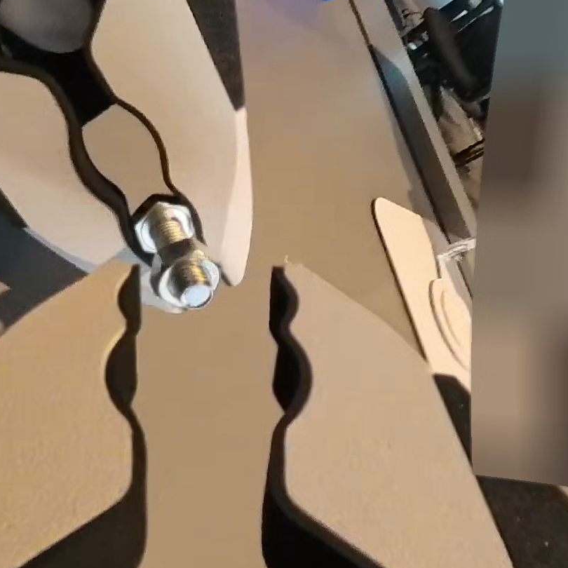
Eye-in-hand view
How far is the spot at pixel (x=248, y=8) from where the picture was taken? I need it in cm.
45.1 centimetres.
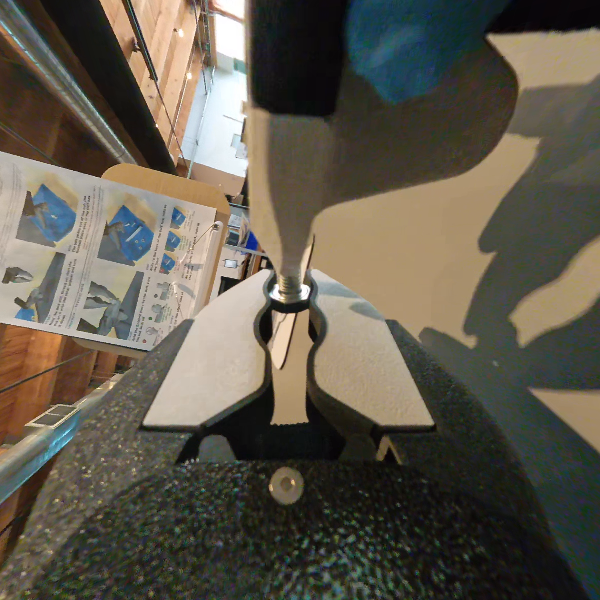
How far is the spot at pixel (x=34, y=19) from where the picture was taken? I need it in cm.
225.2 centimetres.
